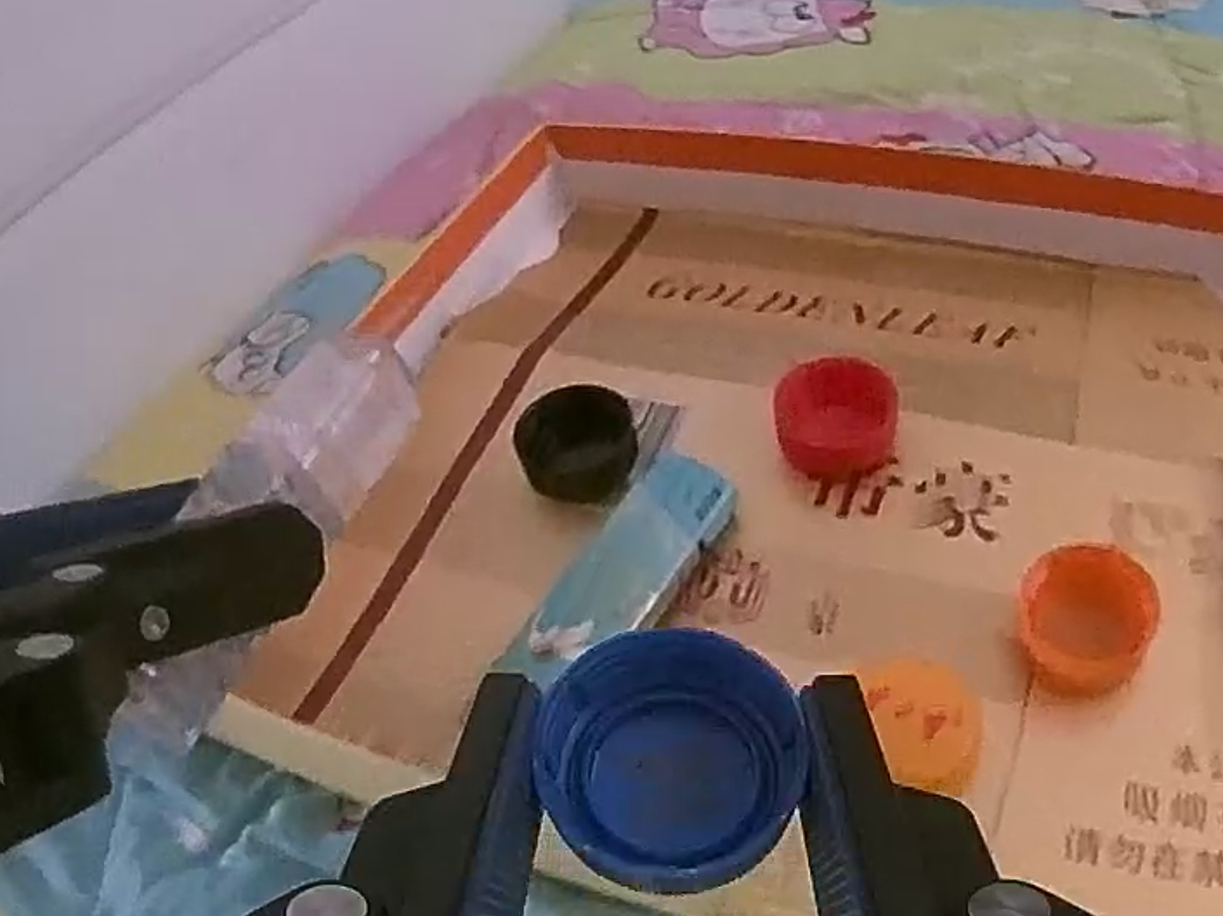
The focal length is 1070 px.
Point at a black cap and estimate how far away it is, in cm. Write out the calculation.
Location: (575, 439)
Opposite edges: (512, 446), (640, 446)
Apparent size = 640 - 512 = 128 px
Actual size: about 3.2 cm
Distance from the camera = focal length * actual size / apparent size = 1070 * 3.2 / 128 = 26.8 cm
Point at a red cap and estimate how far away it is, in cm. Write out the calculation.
Location: (835, 410)
Opposite edges: (774, 418), (895, 418)
Apparent size = 895 - 774 = 121 px
Actual size: about 3.0 cm
Distance from the camera = focal length * actual size / apparent size = 1070 * 3.0 / 121 = 26.5 cm
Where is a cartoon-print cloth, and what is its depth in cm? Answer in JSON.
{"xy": [1215, 6], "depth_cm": 47.0}
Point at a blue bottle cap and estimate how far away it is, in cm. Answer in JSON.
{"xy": [670, 753], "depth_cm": 11.1}
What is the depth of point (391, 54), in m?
0.424
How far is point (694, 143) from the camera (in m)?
0.338
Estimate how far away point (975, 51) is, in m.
0.439
